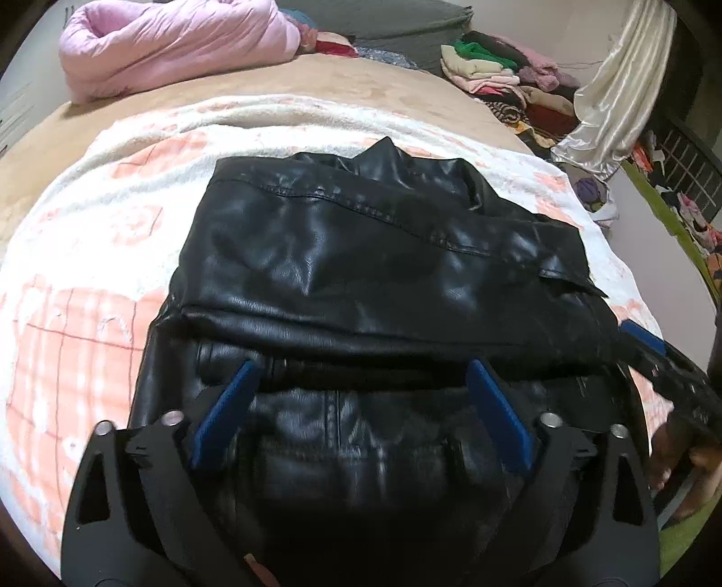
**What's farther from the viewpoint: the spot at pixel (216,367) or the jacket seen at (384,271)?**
The jacket seen at (384,271) lies farther out.

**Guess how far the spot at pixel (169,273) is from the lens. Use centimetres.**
It's 17 centimetres away.

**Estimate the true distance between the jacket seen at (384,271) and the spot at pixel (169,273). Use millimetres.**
Approximately 160 millimetres.

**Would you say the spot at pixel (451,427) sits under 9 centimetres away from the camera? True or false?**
false

